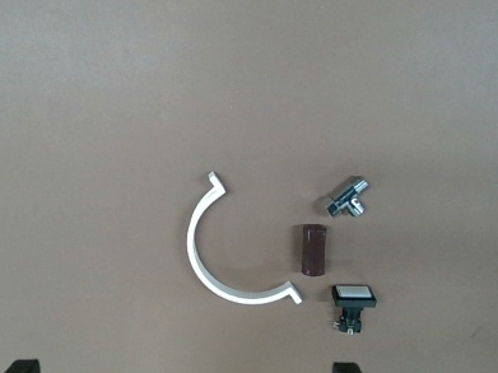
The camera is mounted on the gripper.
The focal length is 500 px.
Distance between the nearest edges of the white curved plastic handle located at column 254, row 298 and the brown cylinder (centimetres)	2
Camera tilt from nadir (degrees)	11
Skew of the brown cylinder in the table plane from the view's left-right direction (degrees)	89
